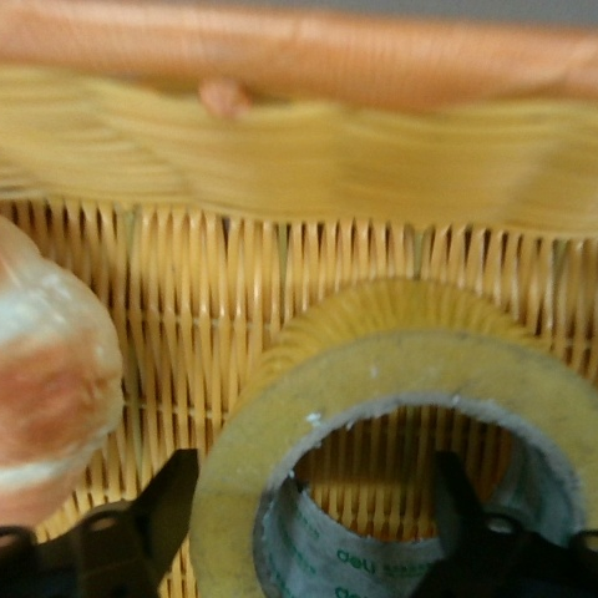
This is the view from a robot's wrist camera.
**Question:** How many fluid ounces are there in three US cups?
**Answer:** Three US cups hold 24 US fluid ounces.

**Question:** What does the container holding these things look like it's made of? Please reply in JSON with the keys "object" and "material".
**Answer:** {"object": "container", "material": "woven wicker or a wicker-like material"}

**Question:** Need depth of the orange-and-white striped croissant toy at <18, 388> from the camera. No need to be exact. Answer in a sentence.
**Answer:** Seen from the camera, the orange-and-white striped croissant toy at <18, 388> lies at a depth of 4in.

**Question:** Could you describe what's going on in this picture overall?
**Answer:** The view looks down into a woven, yellowish-brown basket with a thick orange-brown rim along the top. A big roll of yellowish tape sits at the lower right, and a rounded orange-and-white item that looks like bread is partly visible at the left edge. Two dark gripper fingers reach in from the bottom of the somewhat blurry picture.

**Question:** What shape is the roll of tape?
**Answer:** A thick ring with a round hole

